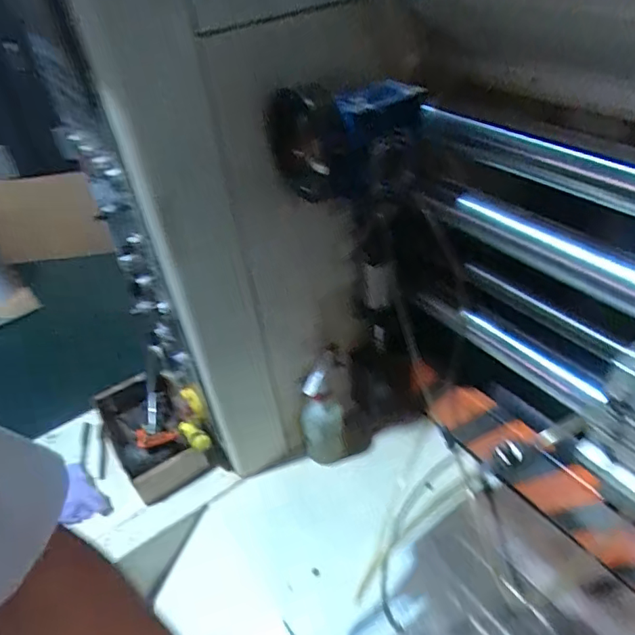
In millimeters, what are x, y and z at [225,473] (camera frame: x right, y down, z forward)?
(-165, 279, 906)

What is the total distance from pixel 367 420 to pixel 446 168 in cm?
54.1

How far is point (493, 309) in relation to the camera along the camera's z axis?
2.412ft

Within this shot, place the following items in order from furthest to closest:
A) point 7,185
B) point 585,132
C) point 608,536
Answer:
point 7,185, point 608,536, point 585,132

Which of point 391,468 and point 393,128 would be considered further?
point 391,468

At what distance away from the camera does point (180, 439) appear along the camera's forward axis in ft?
2.92

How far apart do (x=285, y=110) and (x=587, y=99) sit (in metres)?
0.36

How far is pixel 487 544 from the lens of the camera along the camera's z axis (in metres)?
0.80

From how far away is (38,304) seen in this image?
2589mm

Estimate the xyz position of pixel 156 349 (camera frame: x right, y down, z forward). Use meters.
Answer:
(-0.295, 0.059, 0.928)

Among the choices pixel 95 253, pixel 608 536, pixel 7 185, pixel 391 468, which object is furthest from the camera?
pixel 95 253

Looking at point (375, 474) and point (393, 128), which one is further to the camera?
point (375, 474)

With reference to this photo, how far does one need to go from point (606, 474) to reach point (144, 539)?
2.280ft

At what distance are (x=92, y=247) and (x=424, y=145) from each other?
234.2 cm

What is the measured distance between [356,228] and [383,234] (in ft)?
0.15

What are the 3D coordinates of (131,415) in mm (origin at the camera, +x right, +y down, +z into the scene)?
(-382, 202, 1040)

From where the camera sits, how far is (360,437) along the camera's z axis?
3.392 ft

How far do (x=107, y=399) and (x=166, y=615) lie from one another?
0.43 metres

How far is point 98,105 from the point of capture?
0.53 metres

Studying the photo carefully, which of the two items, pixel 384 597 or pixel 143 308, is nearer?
pixel 384 597

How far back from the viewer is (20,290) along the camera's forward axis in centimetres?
253.4

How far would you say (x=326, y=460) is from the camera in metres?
0.90

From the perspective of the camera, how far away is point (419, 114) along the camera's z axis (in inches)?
22.91
